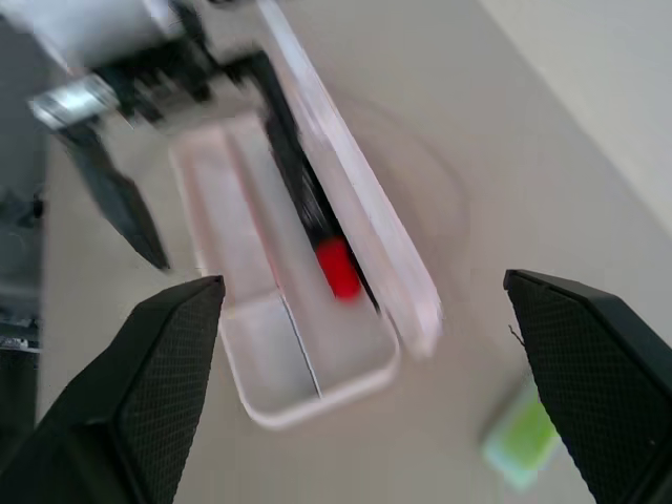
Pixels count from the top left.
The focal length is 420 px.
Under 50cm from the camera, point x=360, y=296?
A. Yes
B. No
A
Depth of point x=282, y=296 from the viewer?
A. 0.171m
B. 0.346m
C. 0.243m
C
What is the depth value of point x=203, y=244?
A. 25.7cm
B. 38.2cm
A
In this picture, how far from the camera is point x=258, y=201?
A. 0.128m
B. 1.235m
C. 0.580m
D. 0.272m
D
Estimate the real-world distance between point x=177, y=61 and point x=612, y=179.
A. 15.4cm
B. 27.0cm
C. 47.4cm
B
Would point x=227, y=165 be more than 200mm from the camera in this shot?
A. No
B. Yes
B
